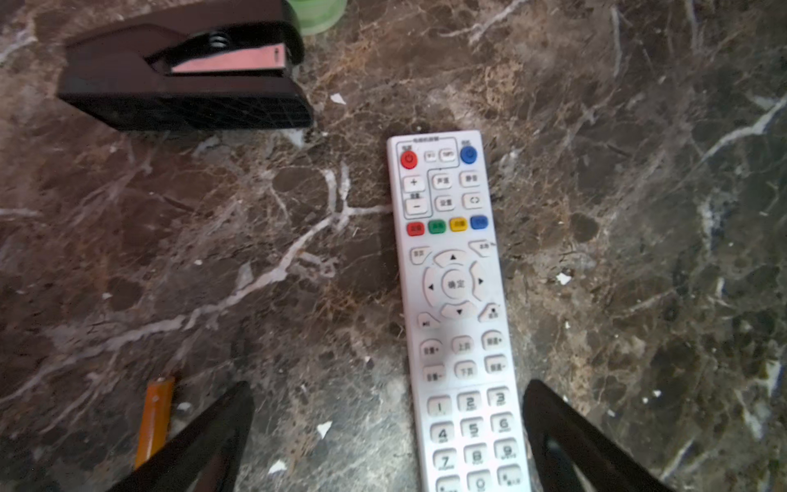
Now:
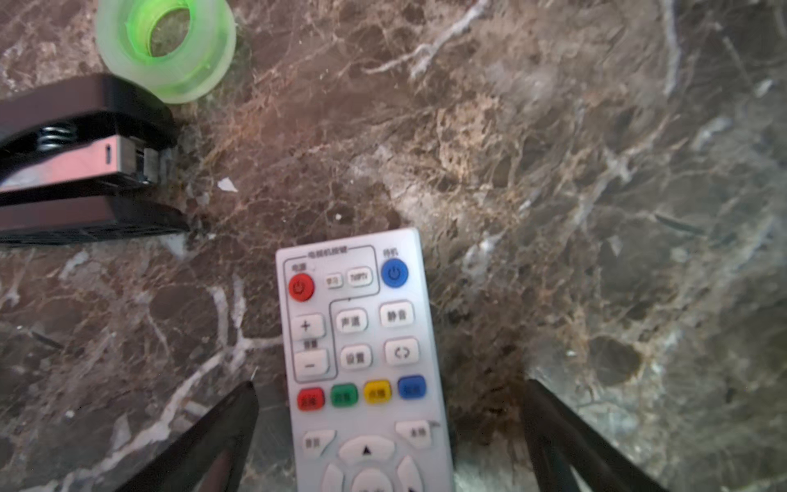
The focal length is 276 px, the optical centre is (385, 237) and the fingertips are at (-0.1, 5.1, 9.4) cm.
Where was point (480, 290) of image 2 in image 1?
[509, 182]
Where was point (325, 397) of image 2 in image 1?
[425, 227]
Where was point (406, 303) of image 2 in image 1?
[476, 172]
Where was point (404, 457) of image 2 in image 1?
[476, 261]
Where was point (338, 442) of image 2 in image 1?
[435, 253]
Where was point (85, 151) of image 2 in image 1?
[256, 51]
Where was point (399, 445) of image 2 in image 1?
[472, 254]
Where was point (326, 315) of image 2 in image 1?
[425, 177]
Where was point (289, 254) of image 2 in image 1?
[400, 139]
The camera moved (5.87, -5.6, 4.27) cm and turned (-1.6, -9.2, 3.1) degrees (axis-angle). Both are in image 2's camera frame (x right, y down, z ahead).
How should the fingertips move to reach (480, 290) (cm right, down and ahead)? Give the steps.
Match in image 1: (509, 182)
Lens distortion: small
Corrected for the turn = (509, 182) rotated by (1.6, 9.2, -3.1) degrees = (564, 160)
Shift in y = 160 - 290 = -130 px
Pixels from centre = 160 - 237 = -77 px
Depth = (focal length * move down - pixels from centre * move ahead) / shift = (276 * (-5.6) - (-77) * 4.27) / (-130) = (-1545.6 - (-328.79)) / (-130) = -1216.81 / (-130) = 9.4 cm
Right of the camera = (x - centre x) * depth / focal length = (480 - 385) * 9.4 / 276 = 3.2 cm
Down from the camera = (y - centre y) * depth / focal length = (290 - 237) * 9.4 / 276 = 1.8 cm
From the fingertips = (right, down, depth) - fingertips = (3.2, 1.8, 9.4) - (-0.1, 5.1, 9.4) = (3.3, -3.3, 0.0) cm
Would the fingertips close on that exact spot? no
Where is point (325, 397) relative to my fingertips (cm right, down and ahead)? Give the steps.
Match in image 1: (425, 227)
Lens distortion: small
Corrected for the turn = (425, 227) rotated by (1.6, 9.2, -3.1) degrees = (471, 215)
Shift in y = 215 - 397 = -182 px
Pixels from centre = 215 - 237 = -22 px
Depth = (focal length * move down - pixels from centre * move ahead) / shift = (276 * (-5.6) - (-22) * 4.27) / (-182) = (-1545.6 - (-93.94)) / (-182) = -1451.66 / (-182) = 8.0 cm
Right of the camera ≈ -1.7 cm
Down from the camera ≈ 4.4 cm
From the fingertips = (right, down, depth) - fingertips = (-1.7, 4.4, 8.0) - (-0.1, 5.1, 9.4) = (-1.6, -0.7, -1.4) cm
Would the fingertips close on that exact spot? maybe
